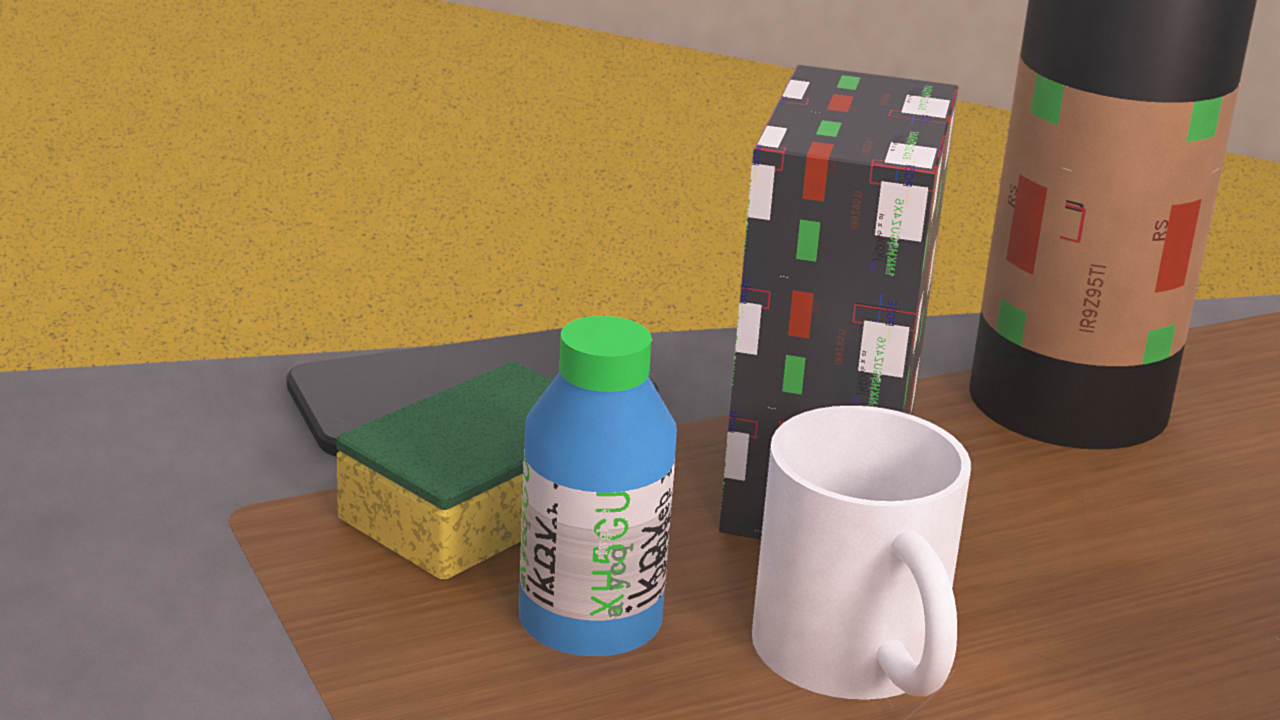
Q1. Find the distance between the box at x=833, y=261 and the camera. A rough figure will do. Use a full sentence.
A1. Seen from the camera, the box at x=833, y=261 lies at a depth of 68 centimetres.

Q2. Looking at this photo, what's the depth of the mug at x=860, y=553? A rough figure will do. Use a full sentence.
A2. The mug at x=860, y=553 sits 63 centimetres from the camera.

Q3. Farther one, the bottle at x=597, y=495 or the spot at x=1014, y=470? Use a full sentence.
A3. As for the bottle at x=597, y=495 and the spot at x=1014, y=470, the farther away is the spot at x=1014, y=470.

